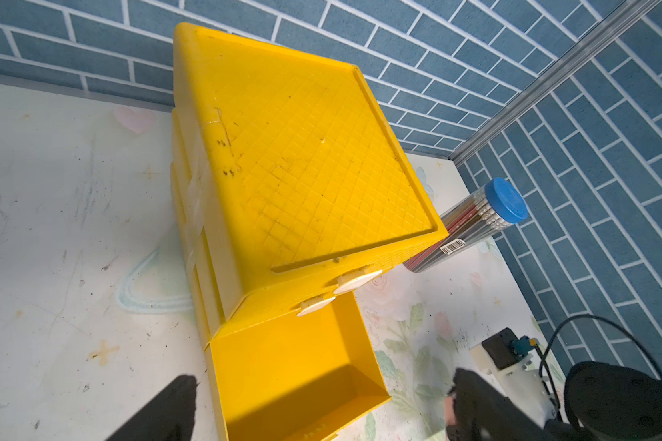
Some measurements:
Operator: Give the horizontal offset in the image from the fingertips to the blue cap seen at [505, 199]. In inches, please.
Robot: right: 9.9
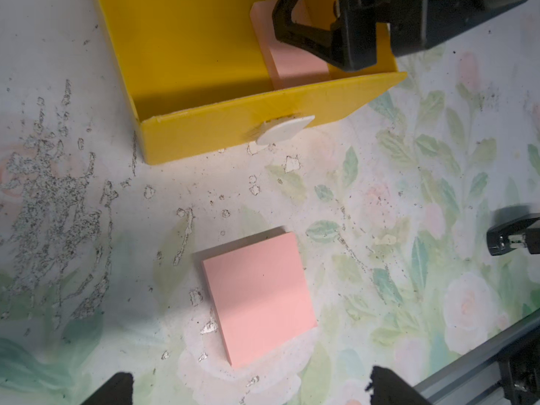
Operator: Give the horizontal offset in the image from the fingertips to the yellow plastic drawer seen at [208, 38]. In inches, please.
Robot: left: 1.3
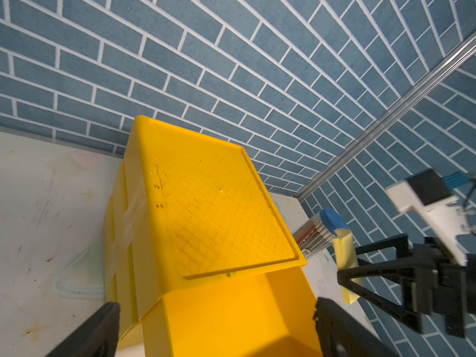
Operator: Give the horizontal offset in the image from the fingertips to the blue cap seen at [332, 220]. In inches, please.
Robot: right: 9.4
